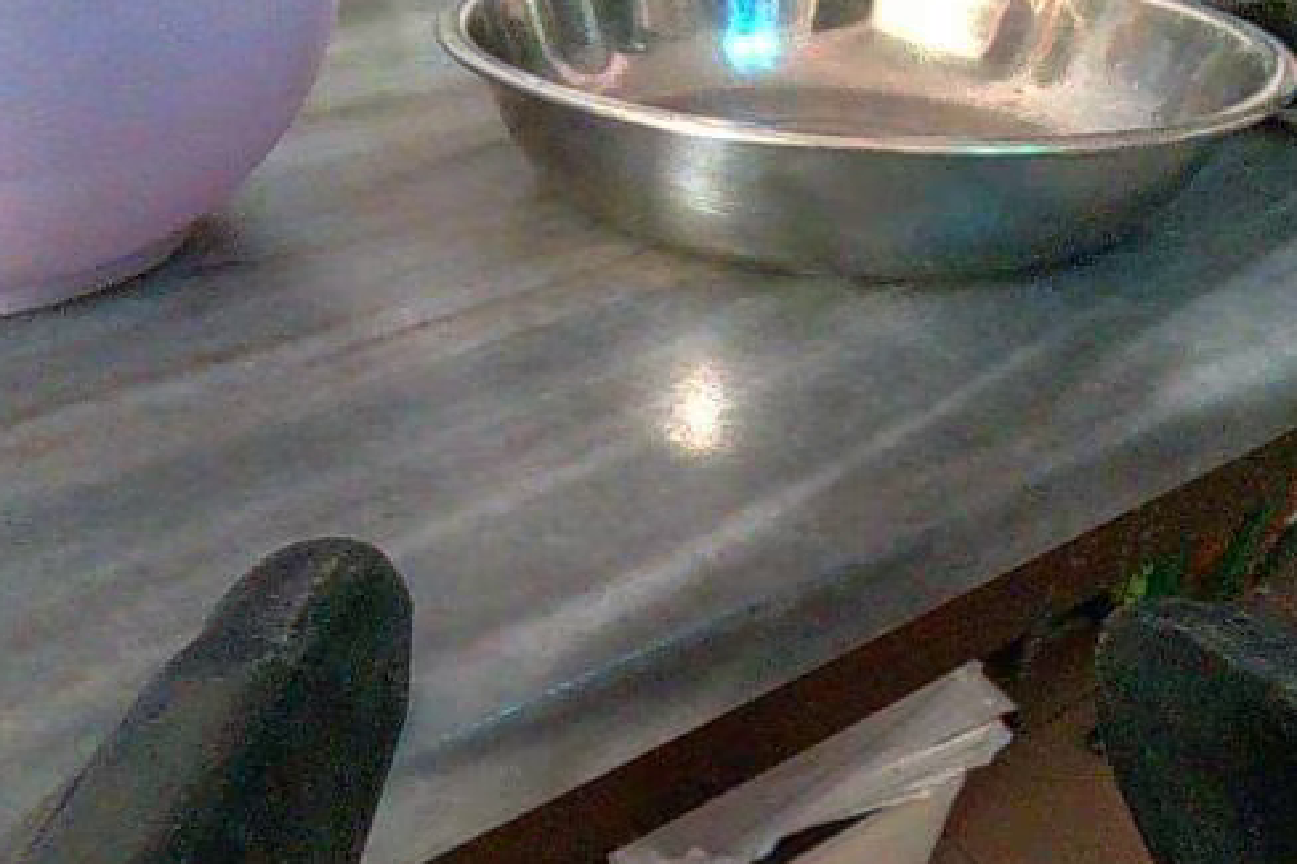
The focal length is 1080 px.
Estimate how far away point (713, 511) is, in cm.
13.6
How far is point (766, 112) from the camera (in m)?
0.245
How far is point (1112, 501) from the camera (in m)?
0.156
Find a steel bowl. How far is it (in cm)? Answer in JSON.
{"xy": [867, 115], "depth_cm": 24.5}
